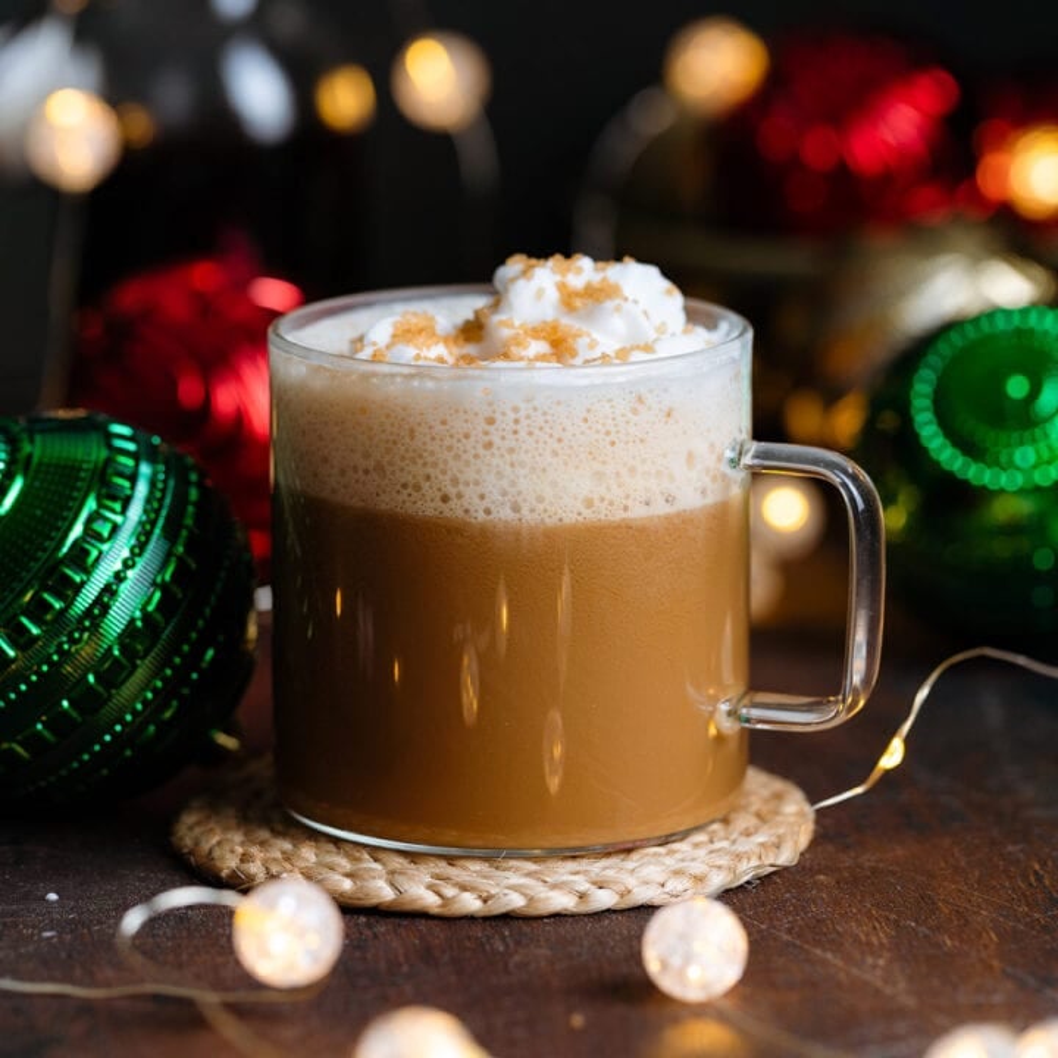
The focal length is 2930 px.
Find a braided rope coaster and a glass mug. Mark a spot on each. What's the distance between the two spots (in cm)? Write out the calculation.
Braided rope coaster: at (490, 886), depth ~ 50.5 cm
Glass mug: at (525, 591), depth ~ 50.5 cm
Difference in the image plane ~ 5.1 cm
Depth difference = 50.5 - 50.5 = 0.0 cm
Straight-line distance = sqrt(difference in the image plane**2 + depth difference**2) = sqrt(5.1**2 + 0.0**2) = 5.1 cm
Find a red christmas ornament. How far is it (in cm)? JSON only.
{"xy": [193, 369], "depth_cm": 63.9}
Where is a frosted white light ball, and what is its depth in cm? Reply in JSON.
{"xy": [288, 933], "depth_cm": 46.9}
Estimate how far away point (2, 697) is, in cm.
52.0
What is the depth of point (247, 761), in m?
0.575
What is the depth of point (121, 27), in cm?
75.7
